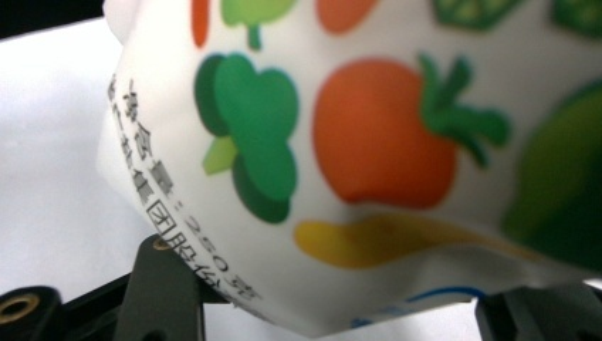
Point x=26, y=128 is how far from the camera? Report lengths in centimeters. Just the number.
18.5
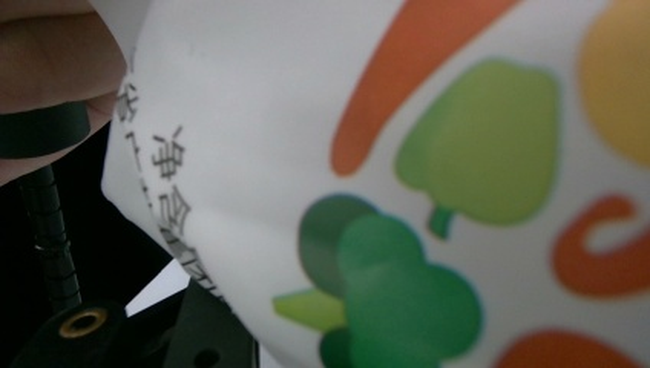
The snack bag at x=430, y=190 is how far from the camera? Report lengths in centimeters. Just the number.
4.5
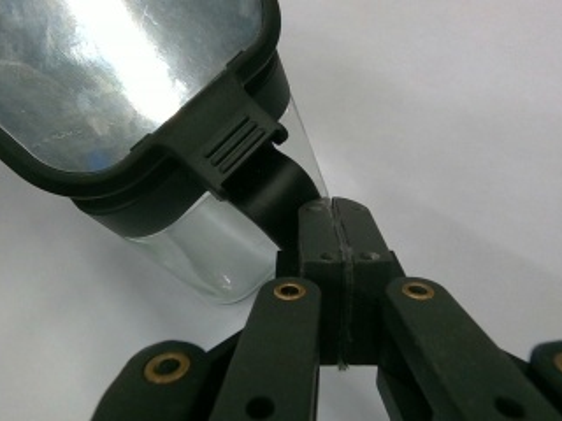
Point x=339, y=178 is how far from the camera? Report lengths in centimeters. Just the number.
18.3
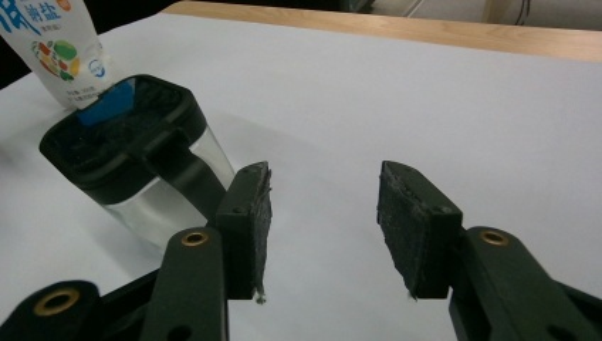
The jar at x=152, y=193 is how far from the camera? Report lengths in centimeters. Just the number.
15.6
